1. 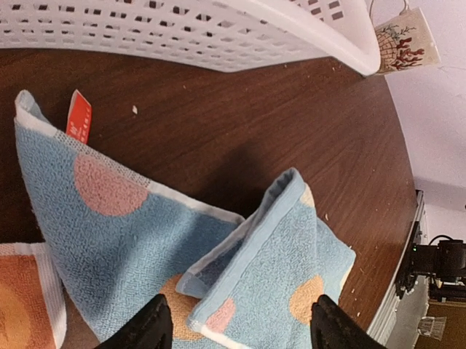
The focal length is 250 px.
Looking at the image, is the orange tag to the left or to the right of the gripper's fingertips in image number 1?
left
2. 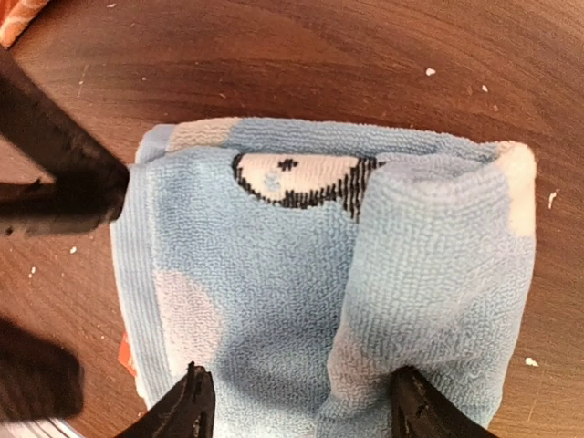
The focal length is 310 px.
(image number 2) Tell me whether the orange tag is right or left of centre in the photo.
left
